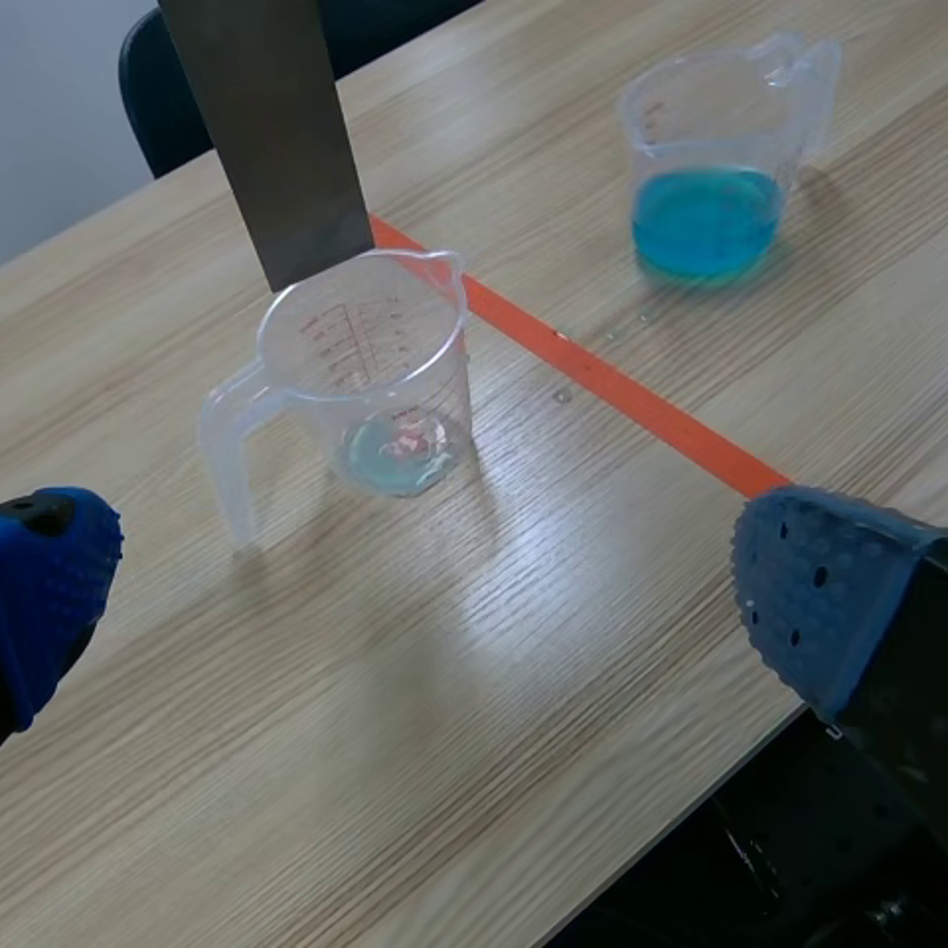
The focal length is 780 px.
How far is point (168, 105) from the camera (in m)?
0.696
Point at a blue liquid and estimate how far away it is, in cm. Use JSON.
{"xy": [704, 222], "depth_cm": 40.3}
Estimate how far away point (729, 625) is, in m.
0.306
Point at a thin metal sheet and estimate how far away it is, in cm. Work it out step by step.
Location: (251, 54)
Endpoints: (216, 146), (336, 99)
Span in pixels = √((336 − 216)² + (146 − 99)²) = 129 px
True span ≈ 5.3 cm
Depth = focal length × true span ÷ span in pixels = 780 × 5.3 ÷ 129 = 32.0 cm
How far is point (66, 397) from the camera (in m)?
0.501
